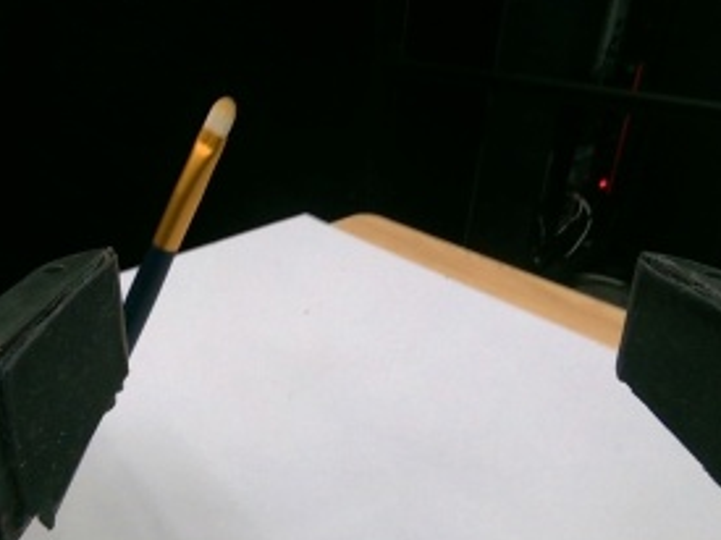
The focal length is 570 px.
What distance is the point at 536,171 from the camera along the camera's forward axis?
1.546m

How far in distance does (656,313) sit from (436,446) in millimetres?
263

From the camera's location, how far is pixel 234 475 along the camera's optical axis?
308 mm

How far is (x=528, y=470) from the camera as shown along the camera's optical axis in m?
0.323

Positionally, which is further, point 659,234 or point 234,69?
point 659,234

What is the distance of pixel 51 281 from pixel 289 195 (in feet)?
4.713

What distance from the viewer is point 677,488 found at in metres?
0.318

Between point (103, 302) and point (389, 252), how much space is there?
1.581ft

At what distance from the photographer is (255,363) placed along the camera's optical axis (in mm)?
397

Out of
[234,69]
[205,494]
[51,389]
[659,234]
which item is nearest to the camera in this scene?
[51,389]

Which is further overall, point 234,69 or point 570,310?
point 234,69

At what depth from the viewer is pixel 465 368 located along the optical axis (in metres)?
0.404

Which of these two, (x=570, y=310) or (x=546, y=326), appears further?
(x=570, y=310)

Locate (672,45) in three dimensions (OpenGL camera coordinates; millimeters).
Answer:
(886, 641, -1661)

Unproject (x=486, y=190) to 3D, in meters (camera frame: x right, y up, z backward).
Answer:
(0.319, 0.206, -1.479)

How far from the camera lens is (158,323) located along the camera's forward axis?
43.2cm

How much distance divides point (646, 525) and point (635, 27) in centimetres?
184.7

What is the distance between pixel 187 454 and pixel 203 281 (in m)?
0.202

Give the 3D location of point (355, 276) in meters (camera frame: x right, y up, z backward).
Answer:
(-0.006, -0.006, -0.517)

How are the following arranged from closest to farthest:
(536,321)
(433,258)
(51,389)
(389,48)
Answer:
1. (51,389)
2. (536,321)
3. (433,258)
4. (389,48)

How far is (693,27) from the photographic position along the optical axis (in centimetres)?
157.1

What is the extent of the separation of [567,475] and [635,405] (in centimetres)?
8.8

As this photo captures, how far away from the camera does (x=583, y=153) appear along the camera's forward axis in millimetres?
1835
